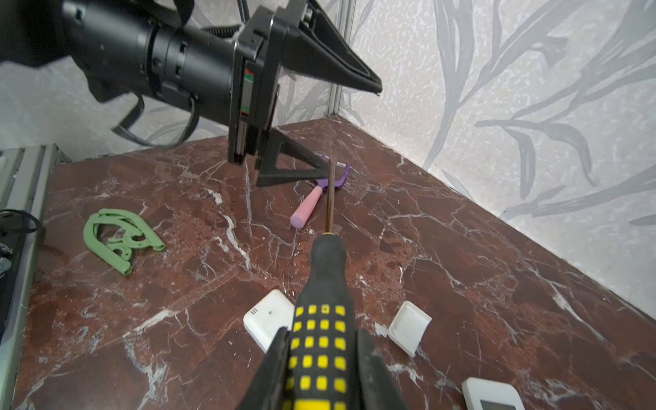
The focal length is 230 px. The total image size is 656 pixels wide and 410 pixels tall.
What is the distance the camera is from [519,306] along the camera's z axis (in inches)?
13.21

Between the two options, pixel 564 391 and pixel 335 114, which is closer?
pixel 564 391

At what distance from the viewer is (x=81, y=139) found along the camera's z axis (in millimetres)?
503

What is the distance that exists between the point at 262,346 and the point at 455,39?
633 mm

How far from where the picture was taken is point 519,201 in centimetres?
47.4

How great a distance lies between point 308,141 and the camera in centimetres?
62.5

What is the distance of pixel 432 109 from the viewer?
56.6cm

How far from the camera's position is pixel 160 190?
1.388ft

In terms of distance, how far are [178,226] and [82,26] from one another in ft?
0.894

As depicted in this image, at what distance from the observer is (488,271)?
1.233 ft

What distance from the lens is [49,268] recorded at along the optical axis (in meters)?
0.297

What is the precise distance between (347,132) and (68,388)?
68.0cm

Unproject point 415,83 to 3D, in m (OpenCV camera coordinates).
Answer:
(0.242, -0.290, 0.583)

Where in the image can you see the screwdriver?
(325, 270)

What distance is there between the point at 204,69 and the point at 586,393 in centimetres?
49.7

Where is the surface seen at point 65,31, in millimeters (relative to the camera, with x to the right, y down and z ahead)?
(-160, -103, 145)

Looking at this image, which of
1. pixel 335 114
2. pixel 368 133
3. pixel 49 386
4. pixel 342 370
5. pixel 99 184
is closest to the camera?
pixel 342 370

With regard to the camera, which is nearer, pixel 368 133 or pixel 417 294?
pixel 417 294
